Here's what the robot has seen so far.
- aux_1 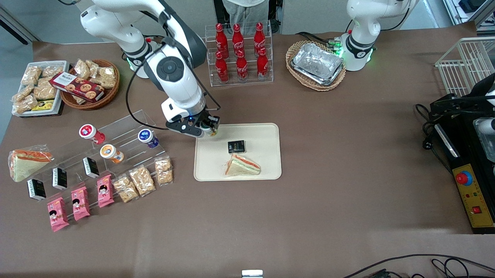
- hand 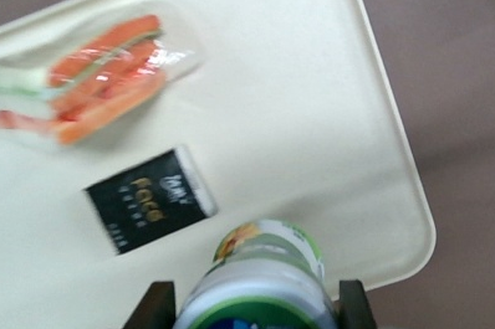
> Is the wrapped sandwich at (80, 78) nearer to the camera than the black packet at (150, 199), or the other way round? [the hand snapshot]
the wrapped sandwich
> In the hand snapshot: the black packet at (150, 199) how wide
approx. 6.8cm
